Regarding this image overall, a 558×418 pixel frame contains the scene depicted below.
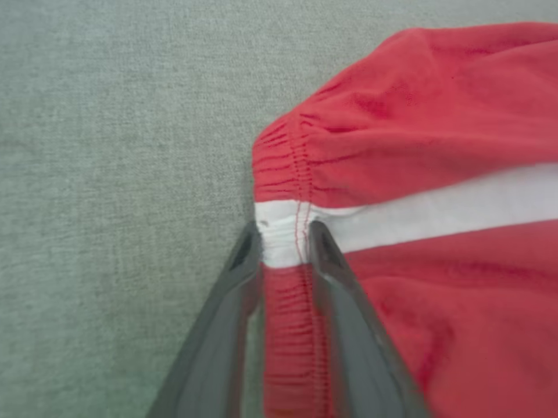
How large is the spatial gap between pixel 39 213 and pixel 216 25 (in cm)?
12.1

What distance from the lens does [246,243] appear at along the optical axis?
0.293 ft

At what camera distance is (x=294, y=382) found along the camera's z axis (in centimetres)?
8.6

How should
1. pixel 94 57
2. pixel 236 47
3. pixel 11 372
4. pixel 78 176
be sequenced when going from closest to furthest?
pixel 11 372, pixel 78 176, pixel 94 57, pixel 236 47

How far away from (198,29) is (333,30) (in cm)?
7.7

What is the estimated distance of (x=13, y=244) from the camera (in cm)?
8.5

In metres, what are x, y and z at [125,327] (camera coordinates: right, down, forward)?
(-0.048, 0.037, 0.083)

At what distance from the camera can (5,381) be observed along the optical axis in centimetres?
7.2

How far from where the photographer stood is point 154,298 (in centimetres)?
8.8

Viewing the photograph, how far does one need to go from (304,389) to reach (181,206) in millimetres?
74

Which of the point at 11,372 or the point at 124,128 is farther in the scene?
the point at 124,128

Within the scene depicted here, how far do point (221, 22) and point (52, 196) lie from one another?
0.389ft

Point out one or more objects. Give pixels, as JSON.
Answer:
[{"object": "garment", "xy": [455, 146]}]

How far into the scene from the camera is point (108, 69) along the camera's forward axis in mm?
119

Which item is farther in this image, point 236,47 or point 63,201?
point 236,47

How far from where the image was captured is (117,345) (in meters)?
0.081

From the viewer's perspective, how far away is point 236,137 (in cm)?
11.7

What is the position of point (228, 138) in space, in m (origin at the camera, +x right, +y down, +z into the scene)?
(-0.021, -0.029, 0.116)
